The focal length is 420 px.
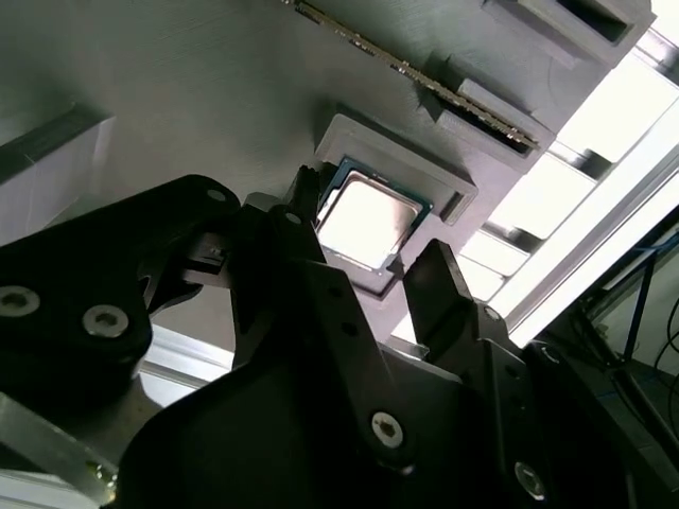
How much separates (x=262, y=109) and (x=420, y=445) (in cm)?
11.9

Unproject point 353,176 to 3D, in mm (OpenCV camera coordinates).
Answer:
(5, -26, 145)

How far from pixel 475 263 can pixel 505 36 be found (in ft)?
0.312

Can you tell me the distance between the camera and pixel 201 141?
152 millimetres

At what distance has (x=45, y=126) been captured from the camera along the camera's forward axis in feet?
0.429

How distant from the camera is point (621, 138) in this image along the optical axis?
0.158 meters

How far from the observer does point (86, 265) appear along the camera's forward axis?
0.242 feet

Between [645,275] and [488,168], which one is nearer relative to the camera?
[488,168]

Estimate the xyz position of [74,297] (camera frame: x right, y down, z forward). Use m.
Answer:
(-0.042, 0.007, 0.067)

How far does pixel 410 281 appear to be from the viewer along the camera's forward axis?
158 mm

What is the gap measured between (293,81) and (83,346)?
4.26 inches

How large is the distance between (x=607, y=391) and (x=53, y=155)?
1.908 meters

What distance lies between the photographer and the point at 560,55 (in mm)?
134

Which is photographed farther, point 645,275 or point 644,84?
point 645,275

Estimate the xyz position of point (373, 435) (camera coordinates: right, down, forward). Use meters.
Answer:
(0.005, 0.028, 0.063)

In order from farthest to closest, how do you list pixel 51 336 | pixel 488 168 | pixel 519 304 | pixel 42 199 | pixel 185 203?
1. pixel 519 304
2. pixel 488 168
3. pixel 42 199
4. pixel 185 203
5. pixel 51 336

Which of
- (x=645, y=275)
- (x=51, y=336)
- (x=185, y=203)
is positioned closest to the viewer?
(x=51, y=336)

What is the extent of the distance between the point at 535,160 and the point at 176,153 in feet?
0.405

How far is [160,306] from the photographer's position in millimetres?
99

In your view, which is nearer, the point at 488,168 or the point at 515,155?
the point at 515,155

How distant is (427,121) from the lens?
14.7 cm

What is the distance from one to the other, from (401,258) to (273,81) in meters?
0.087

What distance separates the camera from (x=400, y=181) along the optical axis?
150 millimetres
